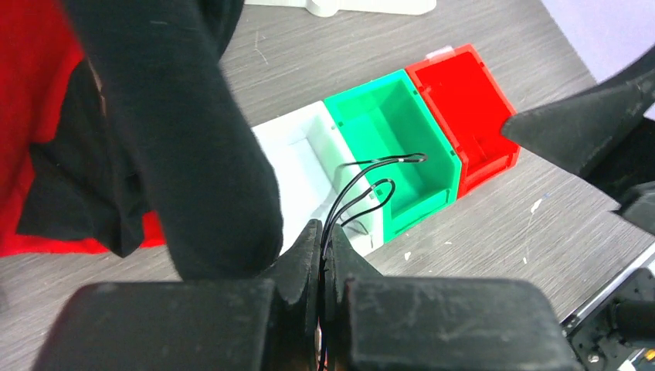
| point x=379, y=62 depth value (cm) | 51.2 |
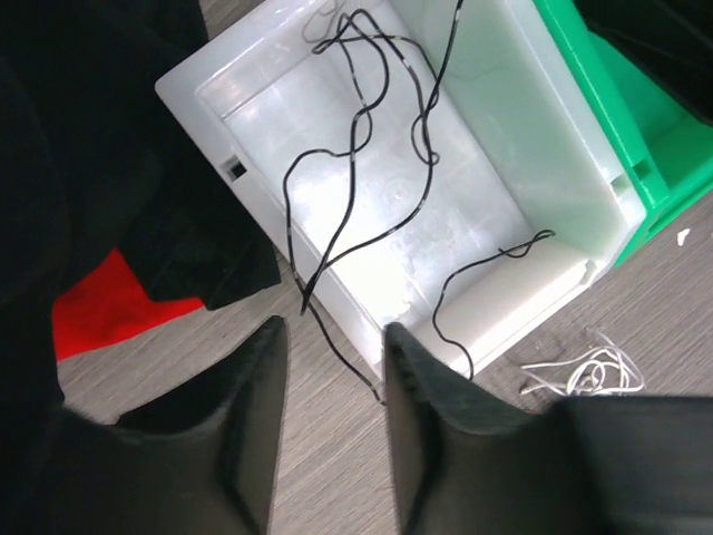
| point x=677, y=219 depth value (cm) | 28.2 |
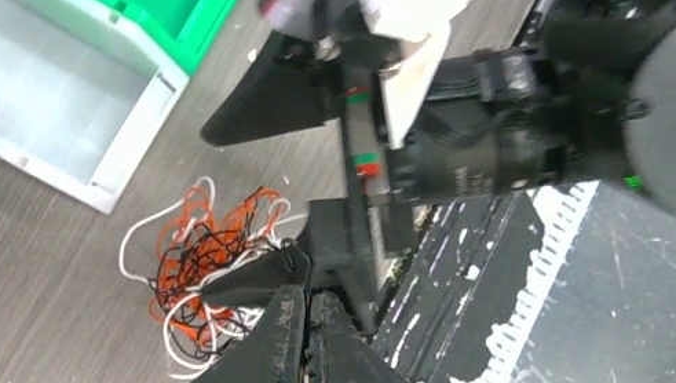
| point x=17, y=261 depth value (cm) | 43.4 |
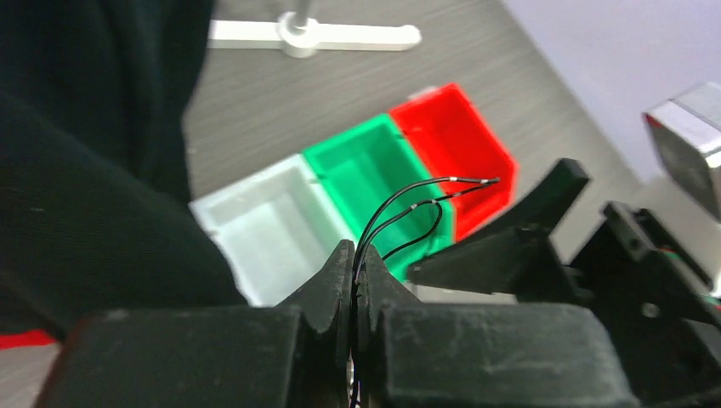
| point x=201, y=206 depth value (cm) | 34.4 |
